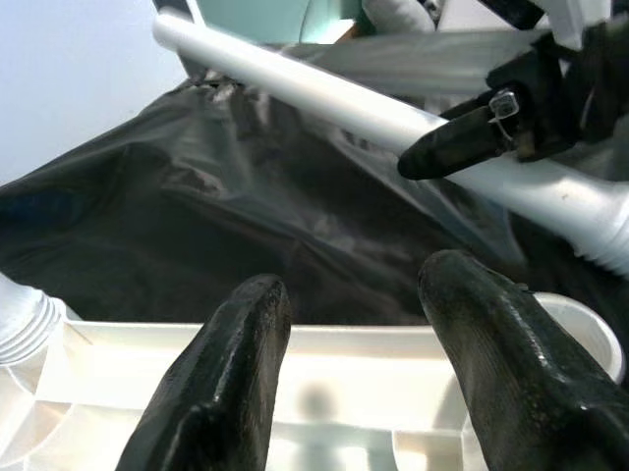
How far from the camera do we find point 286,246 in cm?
35.1

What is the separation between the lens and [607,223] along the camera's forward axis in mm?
243

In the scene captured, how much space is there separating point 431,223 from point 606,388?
0.286 metres

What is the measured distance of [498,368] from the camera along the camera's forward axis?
6.7cm

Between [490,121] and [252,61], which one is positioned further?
[252,61]

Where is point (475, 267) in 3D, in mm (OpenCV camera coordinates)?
(33, 7, 85)

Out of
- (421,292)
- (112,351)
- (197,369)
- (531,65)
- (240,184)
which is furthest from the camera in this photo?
(240,184)

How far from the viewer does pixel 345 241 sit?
34.3cm

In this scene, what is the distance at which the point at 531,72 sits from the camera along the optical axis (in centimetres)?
19.8

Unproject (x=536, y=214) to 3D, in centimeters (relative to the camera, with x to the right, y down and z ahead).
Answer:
(14.1, -1.4, 26.1)

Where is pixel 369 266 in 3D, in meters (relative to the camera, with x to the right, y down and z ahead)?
(0.039, 0.024, 0.322)

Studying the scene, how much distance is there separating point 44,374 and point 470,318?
0.313 metres

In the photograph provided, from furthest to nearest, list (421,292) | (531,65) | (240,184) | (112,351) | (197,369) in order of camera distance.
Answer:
(240,184) > (112,351) > (531,65) > (421,292) > (197,369)

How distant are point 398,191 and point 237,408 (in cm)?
32.3

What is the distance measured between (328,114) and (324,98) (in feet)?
0.038

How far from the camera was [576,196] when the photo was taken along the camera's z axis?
246mm

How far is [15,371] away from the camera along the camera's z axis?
286 mm

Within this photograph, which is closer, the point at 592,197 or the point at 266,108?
the point at 592,197

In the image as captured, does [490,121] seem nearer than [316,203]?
Yes

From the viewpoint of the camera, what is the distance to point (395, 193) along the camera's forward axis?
1.200 feet

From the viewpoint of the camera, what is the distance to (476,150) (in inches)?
8.88

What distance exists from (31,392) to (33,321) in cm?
5.6

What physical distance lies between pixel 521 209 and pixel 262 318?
0.238 metres
